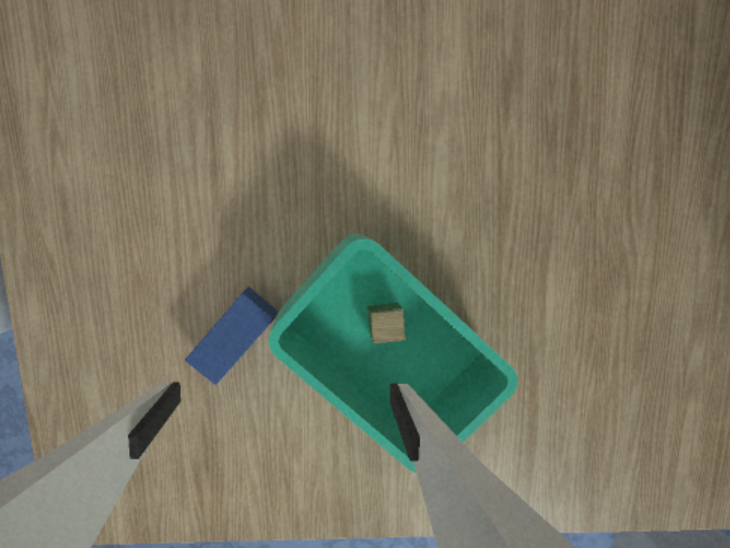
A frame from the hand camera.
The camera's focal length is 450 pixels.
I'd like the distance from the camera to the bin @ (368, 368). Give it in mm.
Looks like 407 mm.

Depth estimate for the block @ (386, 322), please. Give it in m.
0.38 m or so.

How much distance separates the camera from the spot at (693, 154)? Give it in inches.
Maybe 16 in.

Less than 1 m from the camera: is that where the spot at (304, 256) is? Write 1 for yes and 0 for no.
1

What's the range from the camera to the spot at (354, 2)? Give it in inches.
15 in, roughly.

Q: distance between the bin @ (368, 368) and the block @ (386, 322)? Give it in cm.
My estimate is 6 cm.

